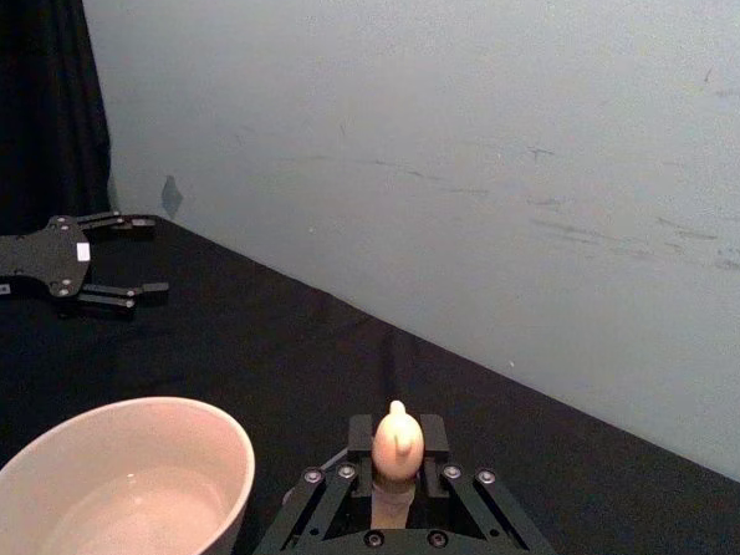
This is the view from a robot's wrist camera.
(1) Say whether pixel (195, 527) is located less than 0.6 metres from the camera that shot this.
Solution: Yes.
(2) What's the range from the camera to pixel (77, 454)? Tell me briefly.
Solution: It's 0.29 metres away.
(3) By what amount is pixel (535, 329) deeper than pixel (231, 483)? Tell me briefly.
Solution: Roughly 0.17 metres farther from the camera.
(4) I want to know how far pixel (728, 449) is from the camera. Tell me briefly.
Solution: 0.38 metres, roughly.
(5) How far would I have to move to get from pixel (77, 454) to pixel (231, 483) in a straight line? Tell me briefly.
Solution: Around 0.09 metres.
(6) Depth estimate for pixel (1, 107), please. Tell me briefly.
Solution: Close to 0.83 metres.
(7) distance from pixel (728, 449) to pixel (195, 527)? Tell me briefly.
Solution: My estimate is 0.40 metres.
